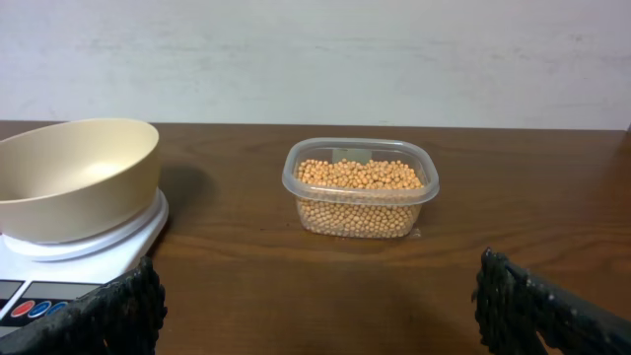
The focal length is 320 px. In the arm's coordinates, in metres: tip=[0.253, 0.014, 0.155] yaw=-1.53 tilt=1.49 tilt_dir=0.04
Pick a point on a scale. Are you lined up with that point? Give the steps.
Scale: at (51, 272)
Spot straight below the gripper: below the image
Gap right in the image: about -0.235 m
Gap up in the image: about 0.138 m
Image right, in the arm's axes = (cos(yaw), sin(yaw)) = (cos(-1.53), sin(-1.53)) = (0.041, -0.999)
Image up, in the arm's axes = (-sin(yaw), cos(yaw)) = (0.999, 0.041)
Move = gap right * image right + gap up * image up = -0.235 * (0.041, -0.999) + 0.138 * (0.999, 0.041) = (0.128, 0.240) m
Target = tip + move = (0.253, 0.014) + (0.128, 0.240) = (0.381, 0.254) m
Distance to move = sqrt(0.128^2 + 0.240^2) = 0.272 m
Lined up (within 0.02 m)? 0.272 >= 0.02, so no
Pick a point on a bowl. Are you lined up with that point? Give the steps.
Bowl: at (80, 166)
Spot straight below the gripper: below the image
Gap right in the image: about -0.275 m
Gap up in the image: about 0.262 m
Image right, in the arm's axes = (cos(yaw), sin(yaw)) = (cos(-1.53), sin(-1.53)) = (0.041, -0.999)
Image up, in the arm's axes = (-sin(yaw), cos(yaw)) = (0.999, 0.041)
Move = gap right * image right + gap up * image up = -0.275 * (0.041, -0.999) + 0.262 * (0.999, 0.041) = (0.250, 0.285) m
Target = tip + move = (0.253, 0.014) + (0.250, 0.285) = (0.503, 0.299) m
Distance to move = sqrt(0.250^2 + 0.285^2) = 0.379 m
Lined up (within 0.02 m)? 0.379 >= 0.02, so no
